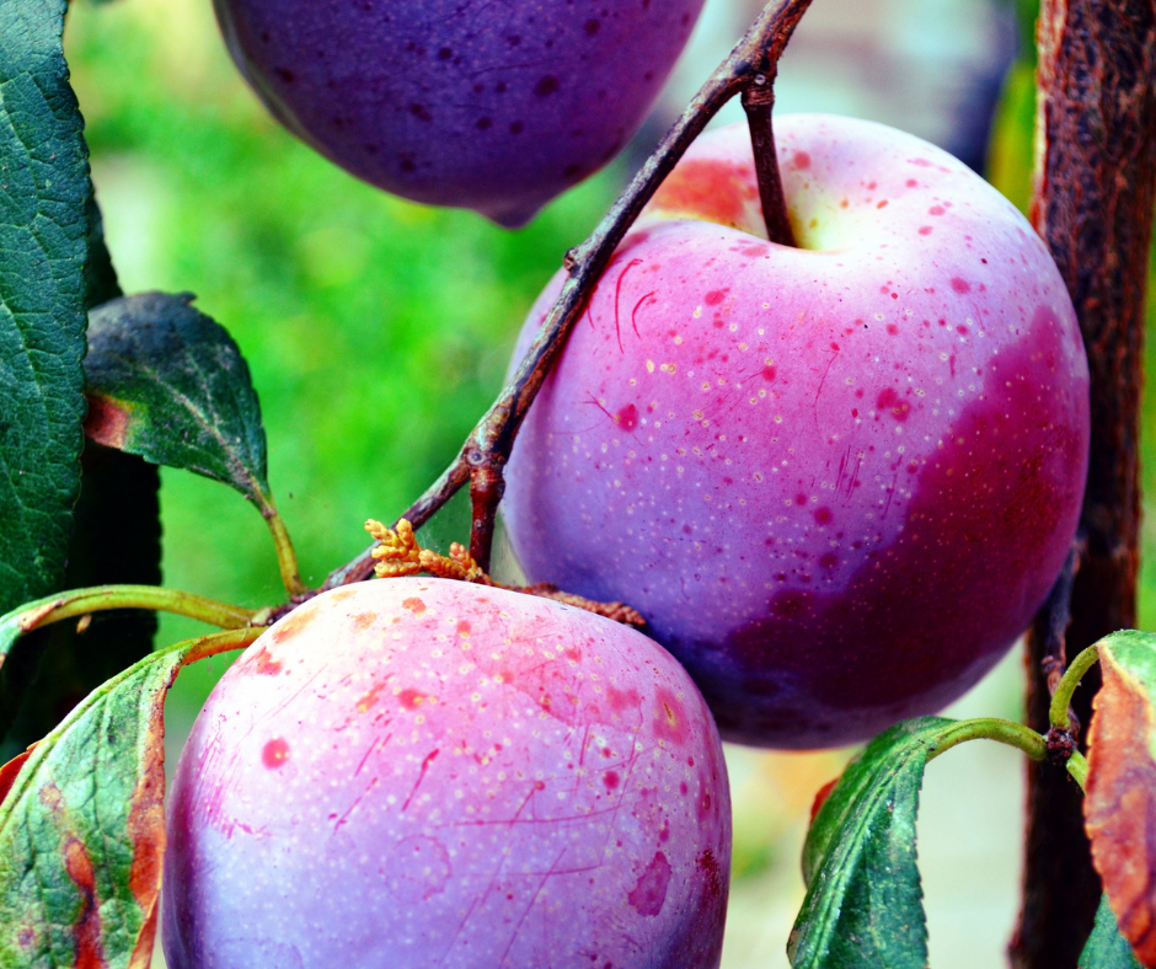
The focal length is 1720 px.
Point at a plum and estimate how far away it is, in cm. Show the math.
Position in the image: (813, 431)
Opposite edges: (744, 740), (882, 130)
Apparent size = sqrt((882 - 744)^2 + (740 - 130)^2) = 625 px
Real size ≈ 5.1 cm
Distance = focal length * real size / apparent size = 1720 * 5.1 / 625 = 14.0 cm
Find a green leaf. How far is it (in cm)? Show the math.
Position in the image: (176, 391)
Opposite edges: (100, 308), (269, 502)
Apparent size = sqrt((269 - 100)^2 + (502 - 308)^2) = 257 px
Real size ≈ 2.4 cm
Distance = focal length * real size / apparent size = 1720 * 2.4 / 257 = 16.1 cm
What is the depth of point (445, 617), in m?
0.128
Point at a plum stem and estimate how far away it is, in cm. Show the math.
Position in the image: (768, 159)
Opposite edges: (755, 75), (780, 245)
Apparent size = sqrt((780 - 755)^2 + (245 - 75)^2) = 172 px
Real size ≈ 1.5 cm
Distance = focal length * real size / apparent size = 1720 * 1.5 / 172 = 15.0 cm
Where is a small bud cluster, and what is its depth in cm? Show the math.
Position in the image: (466, 568)
Opposite edges: (365, 529), (643, 620)
Apparent size = sqrt((643 - 365)^2 + (620 - 529)^2) = 293 px
Real size ≈ 2.3 cm
Distance = focal length * real size / apparent size = 1720 * 2.3 / 293 = 13.5 cm
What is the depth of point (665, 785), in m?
0.126
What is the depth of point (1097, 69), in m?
0.158
